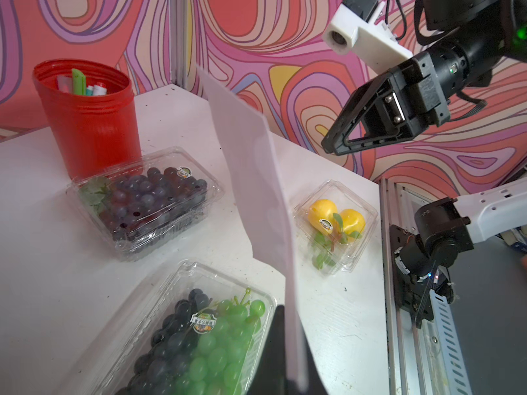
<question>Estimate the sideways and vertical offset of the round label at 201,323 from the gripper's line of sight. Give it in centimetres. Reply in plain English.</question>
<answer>The end effector points straight at the round label at 201,323 after shifting 8.6 cm to the left and 12.7 cm down.</answer>
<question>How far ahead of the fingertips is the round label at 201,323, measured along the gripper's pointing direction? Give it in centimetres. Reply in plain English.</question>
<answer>In the pointing direction, the distance still to close between the jaws and the round label at 201,323 is 8.5 cm.</answer>
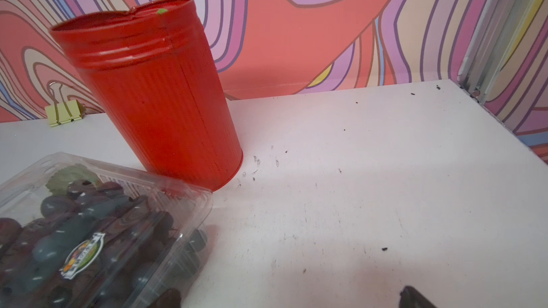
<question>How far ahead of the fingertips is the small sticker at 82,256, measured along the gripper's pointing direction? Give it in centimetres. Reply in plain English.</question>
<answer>In the pointing direction, the distance still to close between the jaws and the small sticker at 82,256 is 3.3 cm.</answer>
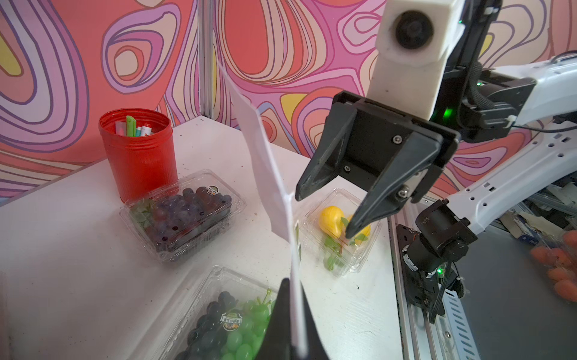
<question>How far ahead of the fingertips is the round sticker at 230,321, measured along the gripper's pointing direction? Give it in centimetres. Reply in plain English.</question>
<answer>In the pointing direction, the distance still to close between the jaws and the round sticker at 230,321 is 8.0 cm.</answer>
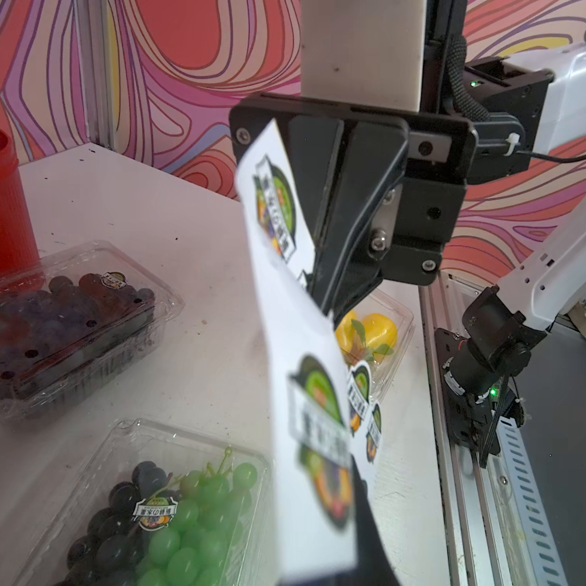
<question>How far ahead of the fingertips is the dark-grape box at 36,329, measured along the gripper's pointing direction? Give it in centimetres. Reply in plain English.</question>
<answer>In the pointing direction, the distance still to close between the jaws and the dark-grape box at 36,329 is 16.8 cm.</answer>
